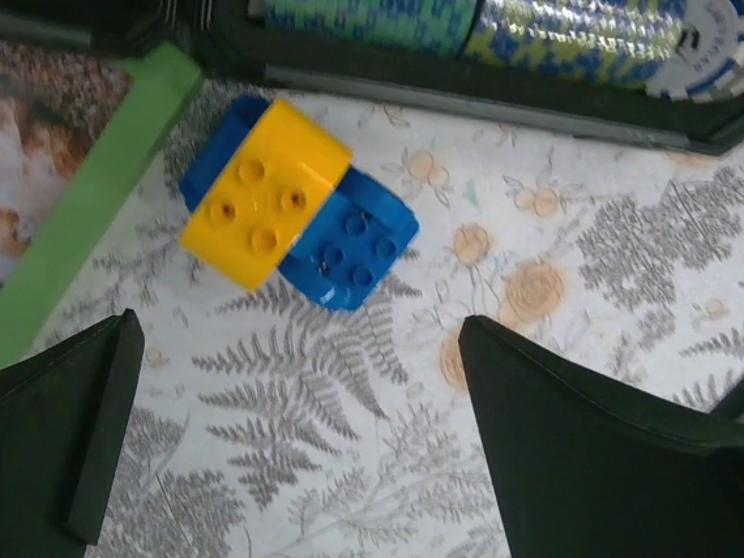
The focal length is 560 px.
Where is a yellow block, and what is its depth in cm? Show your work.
Pixel: (285, 170)
Edge pixels: (214, 266), (318, 125)
Size in the image = sqrt((318 - 214)**2 + (266 - 125)**2) = 175 px
Real size ~ 5.8 cm
Distance from the camera = focal length * real size / size in the image = 560 * 5.8 / 175 = 18.6 cm
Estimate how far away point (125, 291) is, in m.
0.266
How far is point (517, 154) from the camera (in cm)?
25.5
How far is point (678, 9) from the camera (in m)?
0.180
